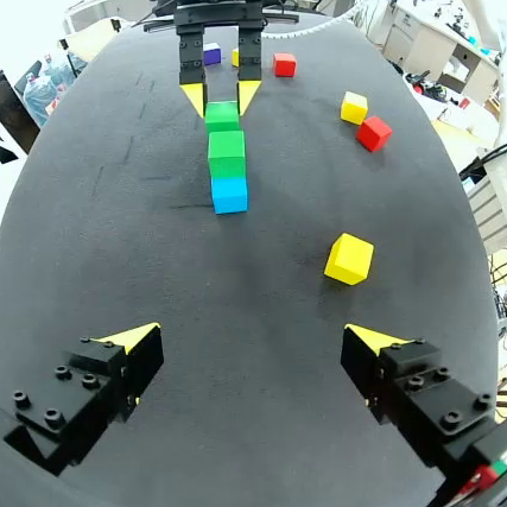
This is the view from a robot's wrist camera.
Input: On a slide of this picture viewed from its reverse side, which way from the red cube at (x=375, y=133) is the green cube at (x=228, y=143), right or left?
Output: right
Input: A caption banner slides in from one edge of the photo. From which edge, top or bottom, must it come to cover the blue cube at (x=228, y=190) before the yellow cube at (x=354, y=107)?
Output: bottom
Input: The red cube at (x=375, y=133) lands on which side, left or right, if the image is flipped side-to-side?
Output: left
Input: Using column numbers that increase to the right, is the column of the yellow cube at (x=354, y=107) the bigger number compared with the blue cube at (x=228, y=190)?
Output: yes
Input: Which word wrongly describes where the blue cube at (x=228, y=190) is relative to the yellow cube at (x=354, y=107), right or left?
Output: right
